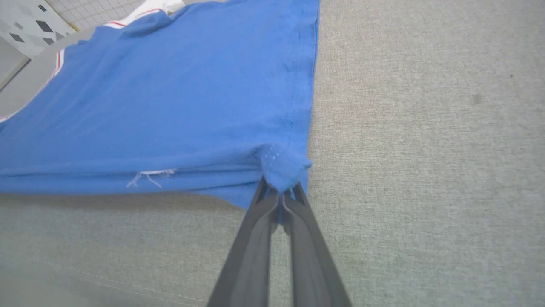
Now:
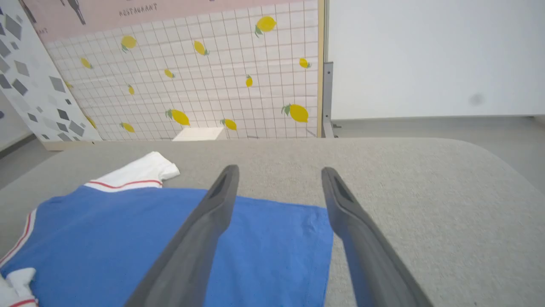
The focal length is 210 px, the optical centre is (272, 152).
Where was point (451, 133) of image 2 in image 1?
out of view
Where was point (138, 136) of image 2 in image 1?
hidden
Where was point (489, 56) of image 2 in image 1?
out of view
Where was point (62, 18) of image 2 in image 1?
out of view
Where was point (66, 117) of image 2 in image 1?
[49, 29]
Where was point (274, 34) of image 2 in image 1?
out of view
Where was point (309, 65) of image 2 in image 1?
out of view
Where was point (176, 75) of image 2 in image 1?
out of view
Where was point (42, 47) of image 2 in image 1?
out of view
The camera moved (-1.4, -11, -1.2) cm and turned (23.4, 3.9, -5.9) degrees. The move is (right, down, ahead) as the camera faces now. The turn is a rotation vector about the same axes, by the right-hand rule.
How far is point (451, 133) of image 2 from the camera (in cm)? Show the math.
Match in image 1: out of view, so can't triangulate
Depth: about 89.3 cm
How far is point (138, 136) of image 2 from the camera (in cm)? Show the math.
Match in image 1: hidden, so can't triangulate
Depth: about 102.7 cm
